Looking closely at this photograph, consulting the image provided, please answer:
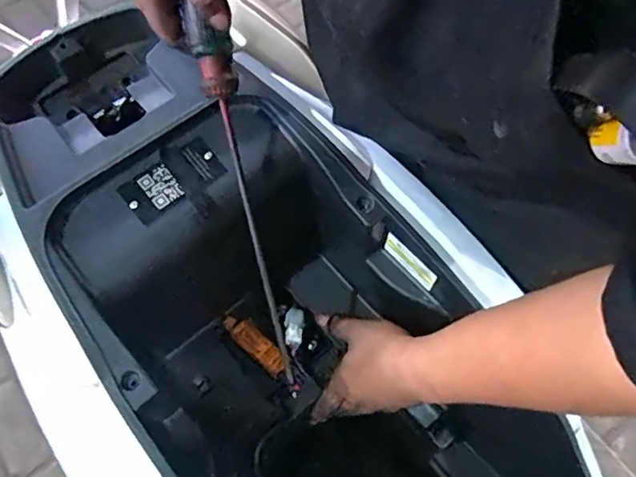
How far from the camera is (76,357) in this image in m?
0.43

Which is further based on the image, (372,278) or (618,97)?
(372,278)

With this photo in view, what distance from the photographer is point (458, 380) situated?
0.43 m

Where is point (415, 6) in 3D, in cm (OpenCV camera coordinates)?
(4.5, -10.8, 25.1)

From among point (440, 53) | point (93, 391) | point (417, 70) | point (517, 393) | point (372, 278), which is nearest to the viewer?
point (440, 53)

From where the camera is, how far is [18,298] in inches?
17.10

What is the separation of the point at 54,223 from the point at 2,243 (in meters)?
0.06

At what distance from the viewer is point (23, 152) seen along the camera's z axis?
0.46 m

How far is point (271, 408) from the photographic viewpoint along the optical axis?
55.7 centimetres

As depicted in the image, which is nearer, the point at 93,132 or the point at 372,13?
the point at 372,13

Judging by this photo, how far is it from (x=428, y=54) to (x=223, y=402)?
0.42m

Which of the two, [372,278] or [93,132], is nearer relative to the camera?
[93,132]

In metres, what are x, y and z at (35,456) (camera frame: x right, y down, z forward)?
(-0.589, 0.456, 1.130)

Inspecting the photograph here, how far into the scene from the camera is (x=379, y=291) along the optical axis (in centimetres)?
58.8

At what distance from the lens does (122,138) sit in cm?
46.7

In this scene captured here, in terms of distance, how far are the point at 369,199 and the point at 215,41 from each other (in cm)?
18.1

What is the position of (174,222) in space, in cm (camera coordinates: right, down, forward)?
(-12.0, -1.4, 45.3)

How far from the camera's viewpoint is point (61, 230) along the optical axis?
427mm

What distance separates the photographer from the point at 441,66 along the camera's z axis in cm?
26.6

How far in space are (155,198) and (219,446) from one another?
25.5 centimetres

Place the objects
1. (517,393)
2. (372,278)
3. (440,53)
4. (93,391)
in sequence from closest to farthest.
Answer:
(440,53) < (517,393) < (93,391) < (372,278)

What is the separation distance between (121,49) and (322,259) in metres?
0.30

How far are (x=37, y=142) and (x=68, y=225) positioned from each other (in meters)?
0.09
